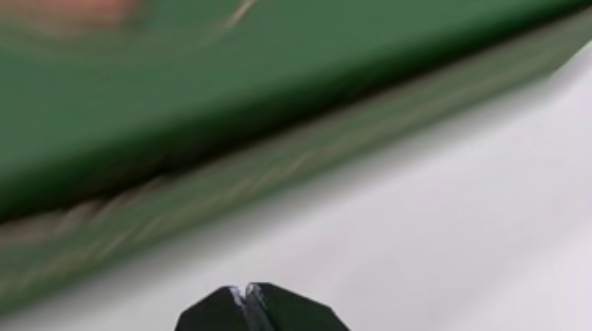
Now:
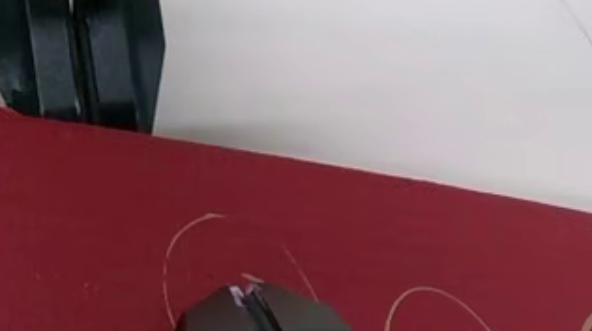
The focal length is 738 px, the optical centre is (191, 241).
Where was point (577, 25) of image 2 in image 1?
out of view
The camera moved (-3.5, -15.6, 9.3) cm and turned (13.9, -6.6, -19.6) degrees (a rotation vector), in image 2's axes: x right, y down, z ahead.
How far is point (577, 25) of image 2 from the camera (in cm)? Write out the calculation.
Same point in image 1: out of view, so can't triangulate
Depth ≈ 28.2 cm
